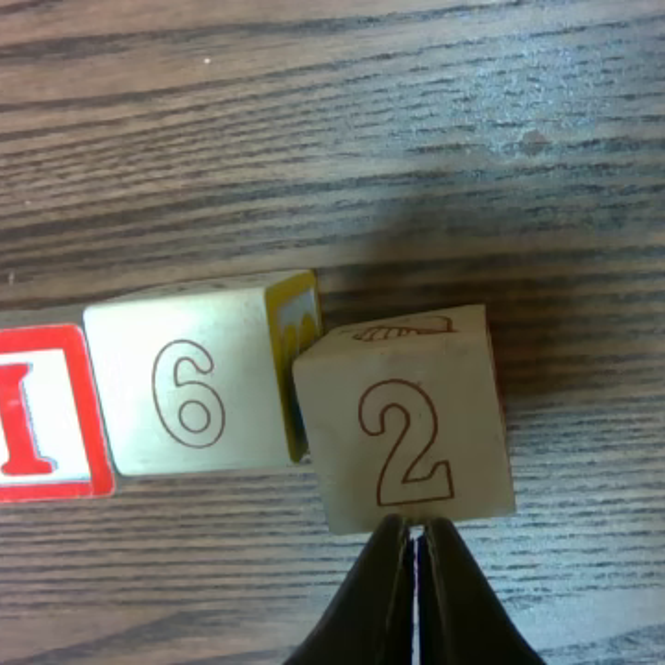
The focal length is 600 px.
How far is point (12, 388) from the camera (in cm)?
9.7
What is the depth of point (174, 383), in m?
0.094
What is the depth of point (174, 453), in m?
0.096
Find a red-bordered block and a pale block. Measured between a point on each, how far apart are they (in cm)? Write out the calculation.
Red-bordered block: pixel (8, 375), depth ≈ 9.7 cm
Pale block: pixel (394, 377), depth ≈ 8.9 cm
Gap in the image plane ≈ 6.3 cm
Depth gap = 9.7 - 8.9 = 0.8 cm
Total distance = √(gap in the image plane² + depth gap²) = √(6.3² + 0.8²) = 6.4 cm
